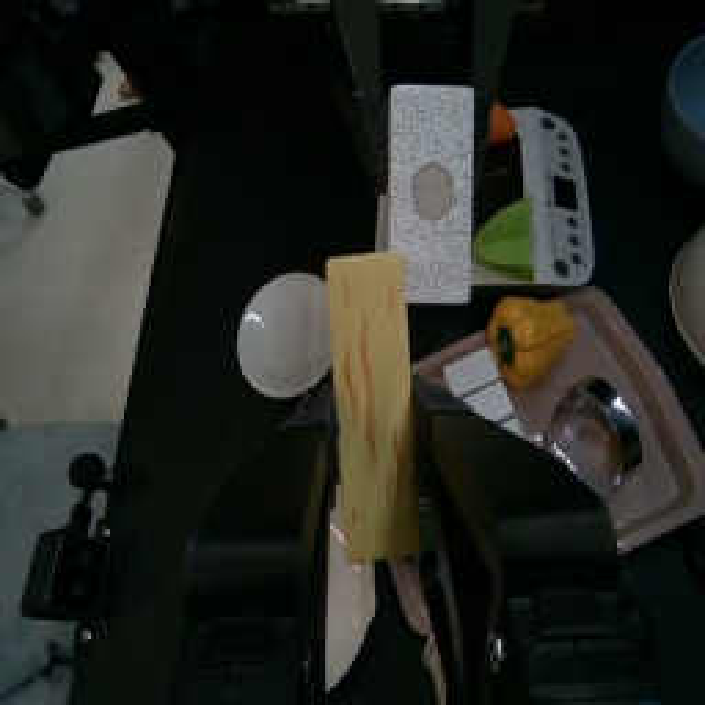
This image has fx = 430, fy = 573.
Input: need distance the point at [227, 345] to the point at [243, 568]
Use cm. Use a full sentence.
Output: The segment joining the point at [227, 345] and the point at [243, 568] has a length of 34.3 cm.
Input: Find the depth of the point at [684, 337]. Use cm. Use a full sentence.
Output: Measured from the camera, the point at [684, 337] is 32.1 cm away.
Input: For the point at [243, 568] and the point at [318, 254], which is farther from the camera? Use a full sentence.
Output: In this photo, of the point at [243, 568] and the point at [318, 254], the more distant one is the point at [318, 254].
